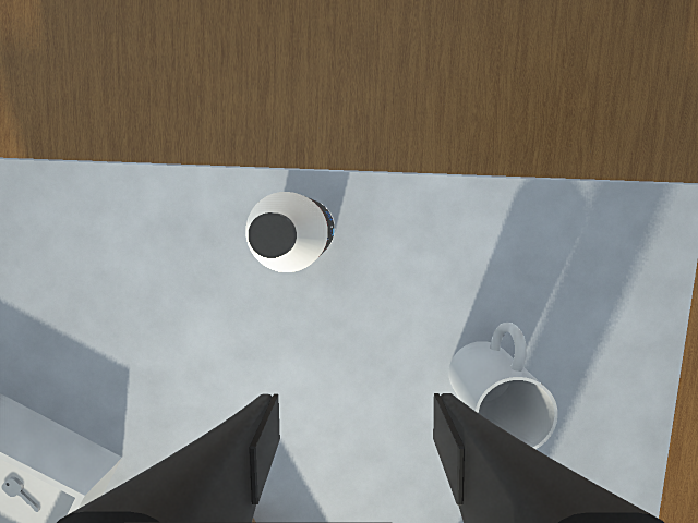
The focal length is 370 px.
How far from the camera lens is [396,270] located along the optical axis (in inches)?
16.37

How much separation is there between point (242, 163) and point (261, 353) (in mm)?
947

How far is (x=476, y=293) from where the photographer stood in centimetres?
41.7

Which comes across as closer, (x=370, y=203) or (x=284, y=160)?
(x=370, y=203)

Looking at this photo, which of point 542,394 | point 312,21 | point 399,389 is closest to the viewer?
point 542,394

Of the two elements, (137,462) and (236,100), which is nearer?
(137,462)

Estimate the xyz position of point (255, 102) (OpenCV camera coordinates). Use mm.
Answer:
(-305, -520, 1210)

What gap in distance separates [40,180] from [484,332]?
1.732ft

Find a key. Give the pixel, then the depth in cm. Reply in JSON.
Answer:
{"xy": [17, 488], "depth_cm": 45.0}

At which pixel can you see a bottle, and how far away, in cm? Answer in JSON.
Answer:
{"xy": [281, 231], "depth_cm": 24.1}

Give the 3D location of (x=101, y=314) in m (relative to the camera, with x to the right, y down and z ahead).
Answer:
(-0.287, 0.061, 0.429)

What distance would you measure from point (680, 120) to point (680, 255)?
1140 mm

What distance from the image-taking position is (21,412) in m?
0.435

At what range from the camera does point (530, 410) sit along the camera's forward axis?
0.371 m

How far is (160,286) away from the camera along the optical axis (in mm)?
424

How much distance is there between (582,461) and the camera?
43.8 cm

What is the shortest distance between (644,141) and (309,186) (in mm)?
1312

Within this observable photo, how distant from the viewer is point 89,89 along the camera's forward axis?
1.216 m

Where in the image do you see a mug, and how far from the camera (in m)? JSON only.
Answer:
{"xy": [507, 399], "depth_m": 0.412}

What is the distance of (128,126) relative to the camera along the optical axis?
1227mm
